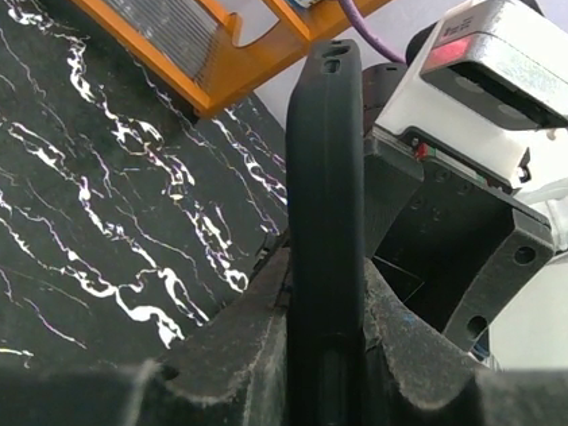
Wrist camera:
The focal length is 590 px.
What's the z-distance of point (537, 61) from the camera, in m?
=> 0.170 meters.
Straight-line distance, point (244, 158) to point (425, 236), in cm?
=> 47.2 centimeters.
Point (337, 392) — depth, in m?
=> 0.094 meters.
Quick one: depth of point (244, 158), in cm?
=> 67.9 centimeters.
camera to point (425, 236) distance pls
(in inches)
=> 8.8 inches.
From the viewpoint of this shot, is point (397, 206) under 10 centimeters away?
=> No.
